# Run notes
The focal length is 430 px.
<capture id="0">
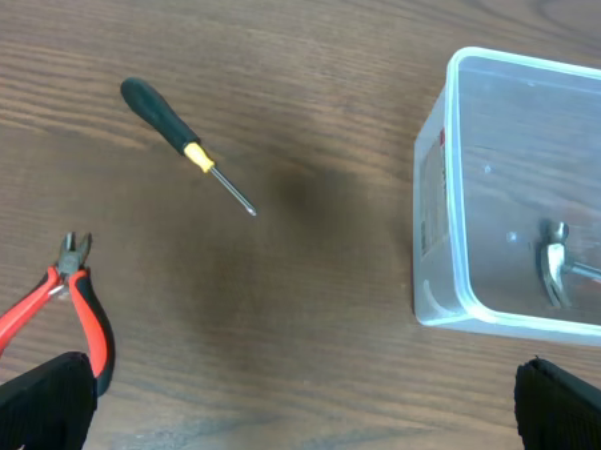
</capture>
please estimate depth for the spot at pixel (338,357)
30cm
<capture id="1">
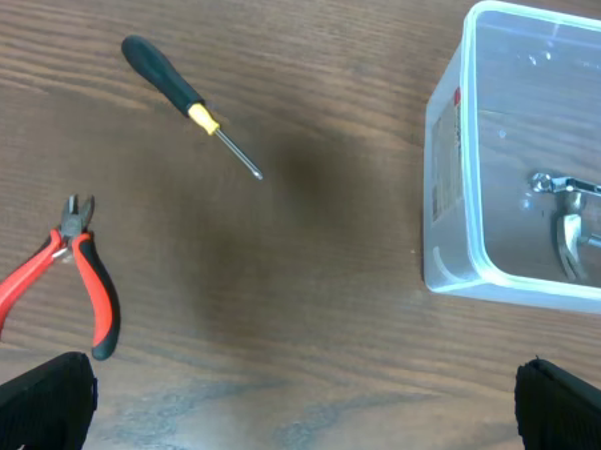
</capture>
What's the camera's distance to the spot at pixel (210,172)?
32cm
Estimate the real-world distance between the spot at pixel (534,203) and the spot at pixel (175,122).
29cm
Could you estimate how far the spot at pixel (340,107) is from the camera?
35cm
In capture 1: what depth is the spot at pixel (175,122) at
33cm
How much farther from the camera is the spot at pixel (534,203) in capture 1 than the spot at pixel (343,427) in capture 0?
6cm
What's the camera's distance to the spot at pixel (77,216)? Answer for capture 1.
29cm
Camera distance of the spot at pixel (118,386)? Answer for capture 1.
27cm
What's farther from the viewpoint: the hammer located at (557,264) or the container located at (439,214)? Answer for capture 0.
the hammer
